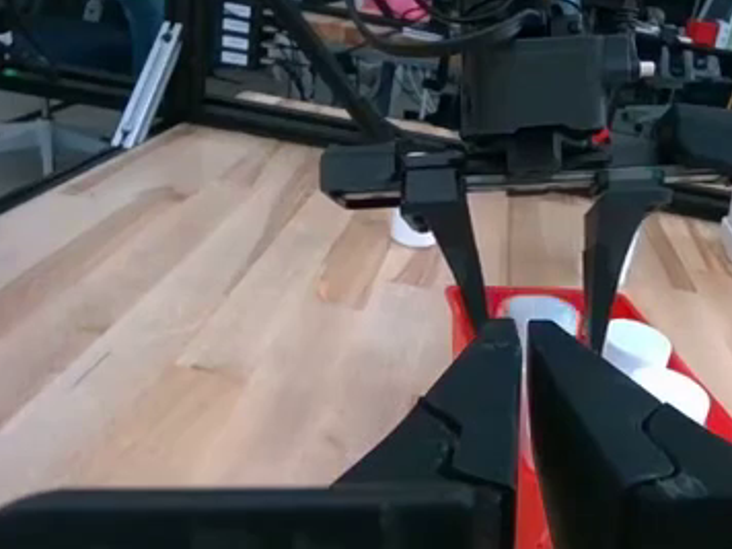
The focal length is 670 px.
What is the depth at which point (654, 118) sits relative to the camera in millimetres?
266

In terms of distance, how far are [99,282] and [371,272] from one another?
0.179 meters

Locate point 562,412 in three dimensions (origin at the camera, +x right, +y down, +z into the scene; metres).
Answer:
(0.023, 0.016, 0.078)

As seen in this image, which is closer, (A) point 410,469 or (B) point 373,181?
(A) point 410,469

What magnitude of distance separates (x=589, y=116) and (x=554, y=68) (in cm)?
2.3

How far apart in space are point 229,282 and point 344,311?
0.082 metres

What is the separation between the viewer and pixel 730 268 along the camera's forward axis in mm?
585

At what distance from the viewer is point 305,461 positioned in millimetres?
331

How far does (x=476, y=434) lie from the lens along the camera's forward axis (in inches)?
2.65

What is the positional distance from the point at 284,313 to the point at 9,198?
25.5 centimetres

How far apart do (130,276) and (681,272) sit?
0.444m

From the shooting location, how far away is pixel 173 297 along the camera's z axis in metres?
0.450

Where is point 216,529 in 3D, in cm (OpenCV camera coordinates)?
(-0.8, 1.3, 3.8)

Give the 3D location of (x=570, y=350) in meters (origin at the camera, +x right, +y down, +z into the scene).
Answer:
(0.028, 0.010, 0.090)

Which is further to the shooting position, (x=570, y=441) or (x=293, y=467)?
(x=293, y=467)

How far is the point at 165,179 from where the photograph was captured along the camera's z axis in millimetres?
623

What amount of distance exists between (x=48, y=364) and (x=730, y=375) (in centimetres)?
41.2

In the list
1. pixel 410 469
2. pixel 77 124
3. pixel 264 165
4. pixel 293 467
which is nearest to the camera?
pixel 410 469

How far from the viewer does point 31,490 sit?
1.002 feet

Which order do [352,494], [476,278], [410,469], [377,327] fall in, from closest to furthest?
[352,494]
[410,469]
[476,278]
[377,327]

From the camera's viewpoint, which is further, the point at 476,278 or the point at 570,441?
the point at 476,278

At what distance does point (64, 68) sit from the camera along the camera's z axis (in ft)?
2.712

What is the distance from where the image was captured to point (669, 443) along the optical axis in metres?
0.063
